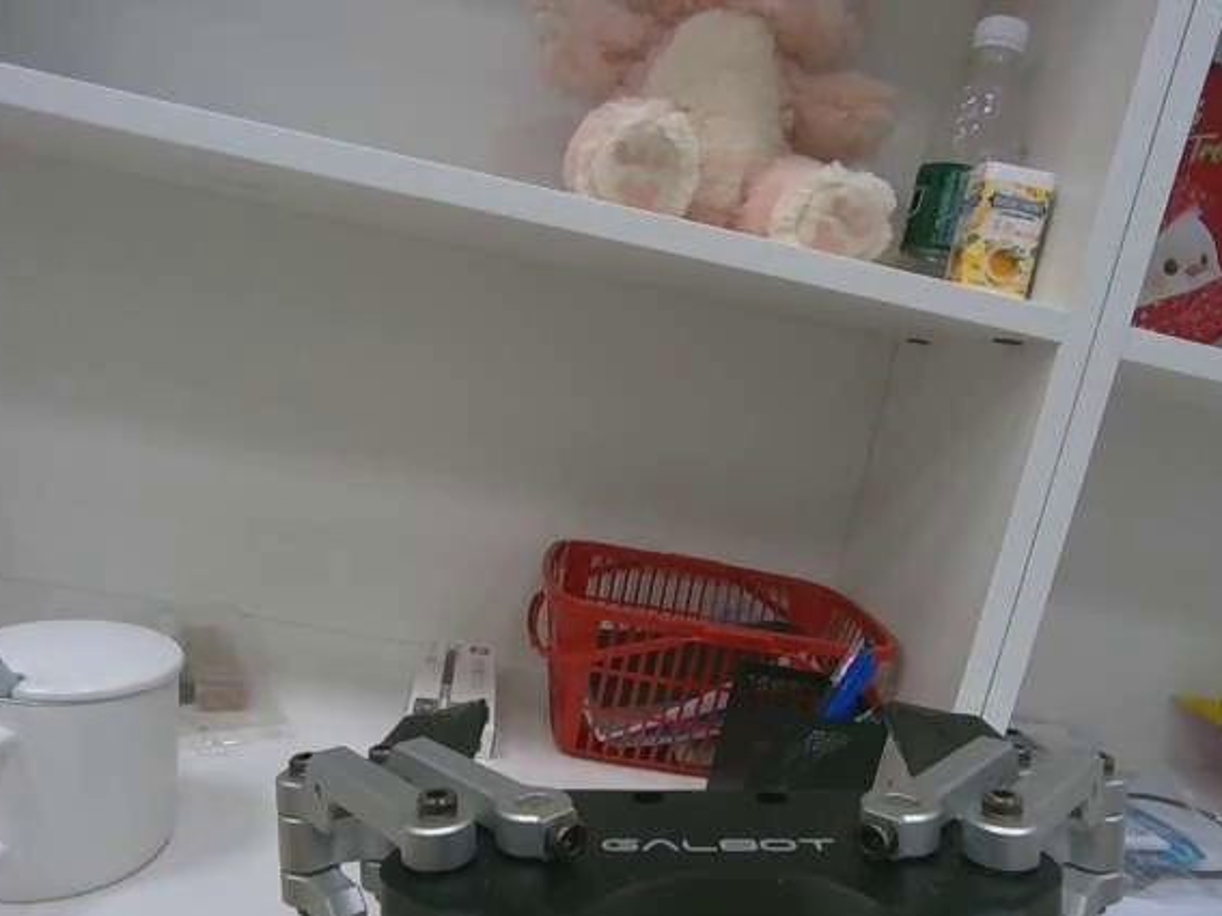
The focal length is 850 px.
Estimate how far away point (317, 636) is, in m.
0.689
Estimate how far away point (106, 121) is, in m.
0.397
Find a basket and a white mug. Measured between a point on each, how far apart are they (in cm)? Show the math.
Basket: pixel (649, 636), depth ≈ 54.0 cm
White mug: pixel (76, 753), depth ≈ 34.6 cm
Difference across the image ≈ 23.9 cm
Depth difference = 54.0 - 34.6 = 19.4 cm
Distance = √(difference across the image² + depth difference²) = √(23.9² + 19.4²) = 30.8 cm
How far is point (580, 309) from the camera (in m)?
0.672
